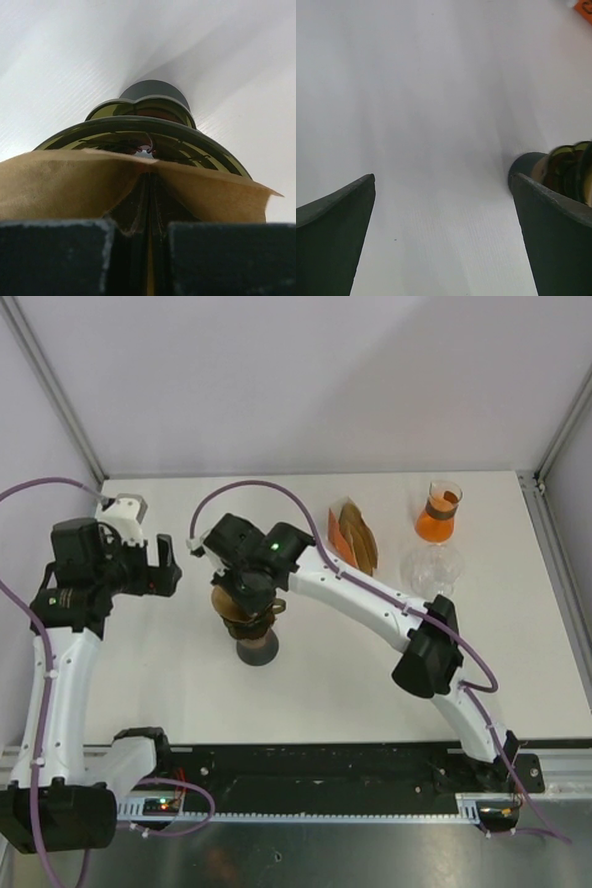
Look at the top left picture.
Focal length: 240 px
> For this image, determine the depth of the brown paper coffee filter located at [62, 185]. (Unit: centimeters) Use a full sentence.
The brown paper coffee filter located at [62, 185] has a depth from the camera of 9.0 cm.
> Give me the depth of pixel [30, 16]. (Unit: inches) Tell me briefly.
The distance from the camera to pixel [30, 16] is 10.0 in.
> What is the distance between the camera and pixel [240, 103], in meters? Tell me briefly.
Pixel [240, 103] sits 0.277 m from the camera.
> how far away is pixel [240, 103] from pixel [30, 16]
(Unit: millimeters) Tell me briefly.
The distance separating pixel [30, 16] and pixel [240, 103] is roughly 247 mm.
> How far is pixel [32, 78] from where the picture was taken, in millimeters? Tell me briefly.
Pixel [32, 78] lies at roughly 277 mm from the camera.
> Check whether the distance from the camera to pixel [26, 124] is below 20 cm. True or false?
false
